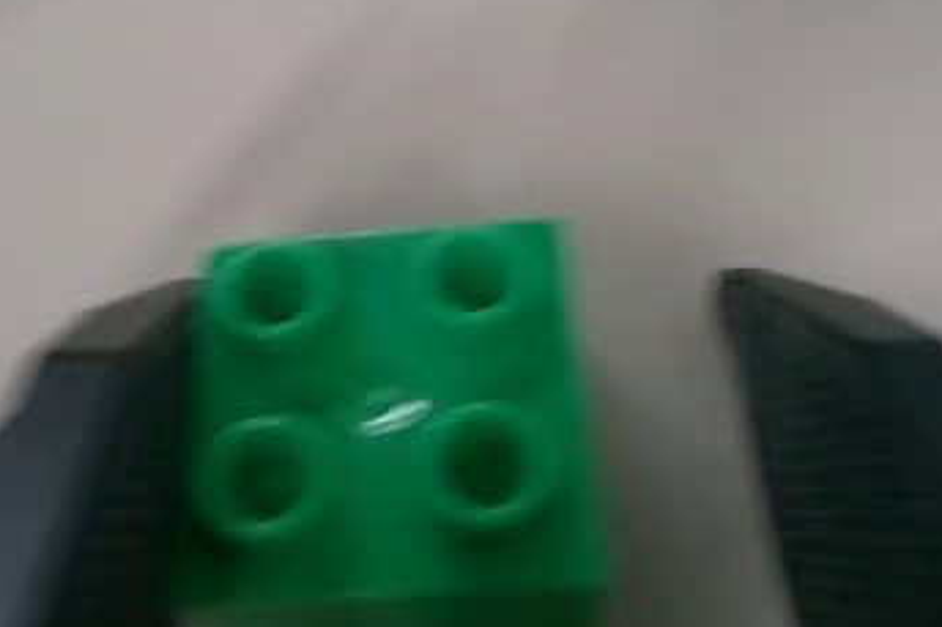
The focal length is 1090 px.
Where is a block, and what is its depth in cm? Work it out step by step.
Position in the image: (392, 485)
Opposite edges: (192, 453), (586, 437)
Apparent size = sqrt((586 - 192)^2 + (453 - 437)^2) = 394 px
Actual size: about 3.1 cm
Depth = focal length * actual size / apparent size = 1090 * 3.1 / 394 = 8.6 cm
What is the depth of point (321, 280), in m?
0.09
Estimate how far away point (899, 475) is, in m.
0.07
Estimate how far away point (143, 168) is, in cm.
12.3
